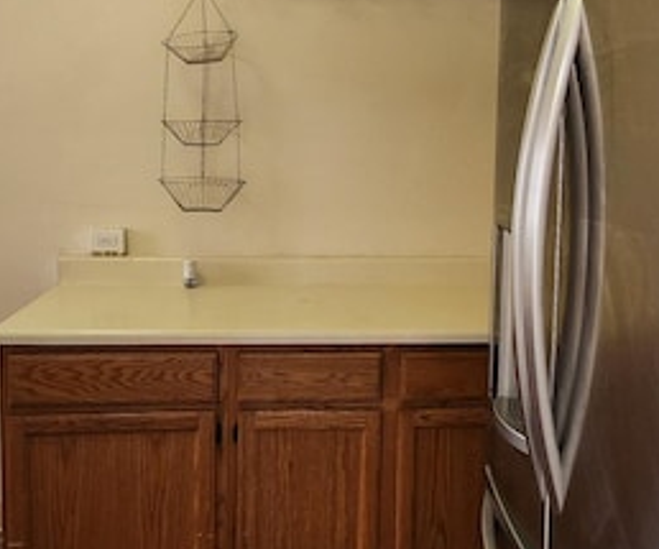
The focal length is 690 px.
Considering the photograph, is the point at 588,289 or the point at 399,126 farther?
the point at 399,126

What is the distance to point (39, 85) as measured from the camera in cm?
240

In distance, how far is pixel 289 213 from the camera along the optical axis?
253 centimetres

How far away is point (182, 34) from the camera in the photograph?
239 centimetres

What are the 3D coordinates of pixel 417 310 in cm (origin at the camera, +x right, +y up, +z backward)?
(28, -10, -221)

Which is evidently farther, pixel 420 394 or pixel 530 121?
pixel 420 394

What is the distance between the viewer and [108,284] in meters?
2.47

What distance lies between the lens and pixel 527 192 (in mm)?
984

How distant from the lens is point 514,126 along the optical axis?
1.29 metres

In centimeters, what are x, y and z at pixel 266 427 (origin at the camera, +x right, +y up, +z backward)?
(-17, -40, -196)

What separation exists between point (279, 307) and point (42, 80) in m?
1.17

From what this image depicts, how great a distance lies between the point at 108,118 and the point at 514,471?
183 centimetres

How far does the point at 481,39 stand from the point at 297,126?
2.47 ft

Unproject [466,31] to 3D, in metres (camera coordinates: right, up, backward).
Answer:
(0.51, 0.90, -2.46)

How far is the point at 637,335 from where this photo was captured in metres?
0.86

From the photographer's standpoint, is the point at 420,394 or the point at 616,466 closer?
the point at 616,466

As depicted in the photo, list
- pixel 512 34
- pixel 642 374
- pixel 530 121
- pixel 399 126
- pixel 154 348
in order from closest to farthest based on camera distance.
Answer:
pixel 642 374 → pixel 530 121 → pixel 512 34 → pixel 154 348 → pixel 399 126

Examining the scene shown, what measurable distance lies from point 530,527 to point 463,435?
2.55 ft

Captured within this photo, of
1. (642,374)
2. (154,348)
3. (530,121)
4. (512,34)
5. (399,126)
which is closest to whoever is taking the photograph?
(642,374)

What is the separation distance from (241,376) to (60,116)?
120cm

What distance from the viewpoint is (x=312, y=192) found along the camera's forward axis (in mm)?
2526

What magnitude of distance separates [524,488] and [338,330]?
0.81 m

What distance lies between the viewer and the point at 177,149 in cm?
247
